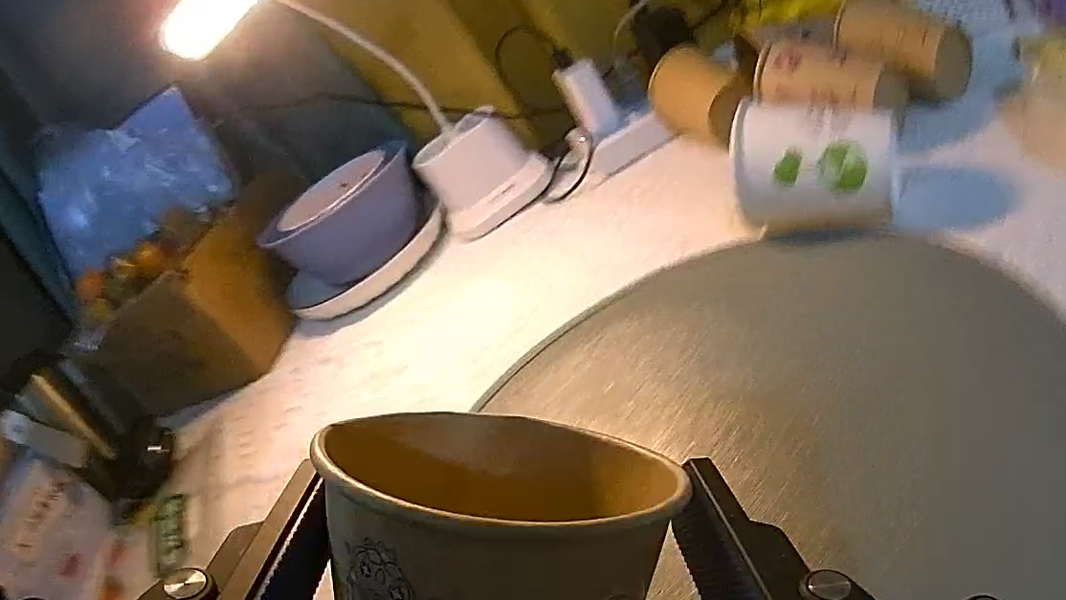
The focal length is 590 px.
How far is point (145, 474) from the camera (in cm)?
43.7
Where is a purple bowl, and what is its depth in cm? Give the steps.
Position in the image: (366, 217)
Endpoints: (291, 265), (411, 180)
Apparent size = √((411 - 291)² + (265 - 180)²) = 147 px
Actual size ≈ 13.3 cm
Distance = focal length × actual size / apparent size = 590 × 13.3 / 147 = 53.4 cm
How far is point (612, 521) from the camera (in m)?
0.080
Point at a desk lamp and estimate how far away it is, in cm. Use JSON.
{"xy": [483, 174], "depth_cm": 52.4}
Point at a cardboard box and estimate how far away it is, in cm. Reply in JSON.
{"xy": [212, 321], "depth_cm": 47.1}
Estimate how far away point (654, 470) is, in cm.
11.2
